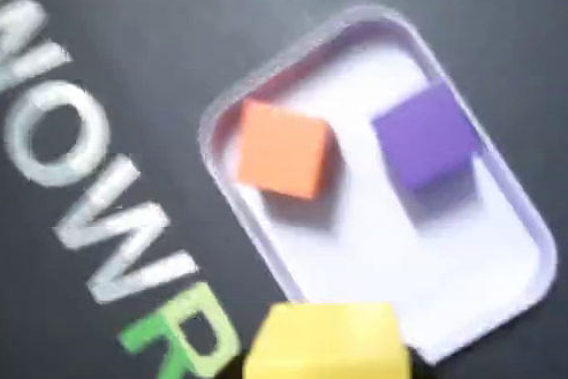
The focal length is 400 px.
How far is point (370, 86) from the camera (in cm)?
13.6
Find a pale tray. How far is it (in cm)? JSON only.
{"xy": [434, 259], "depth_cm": 13.5}
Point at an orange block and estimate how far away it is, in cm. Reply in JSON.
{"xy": [282, 151], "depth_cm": 11.5}
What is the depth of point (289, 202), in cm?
13.8
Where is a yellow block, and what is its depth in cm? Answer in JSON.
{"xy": [326, 369], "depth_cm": 7.6}
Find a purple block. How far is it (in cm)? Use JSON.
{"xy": [428, 134], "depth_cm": 10.9}
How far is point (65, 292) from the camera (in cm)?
14.6
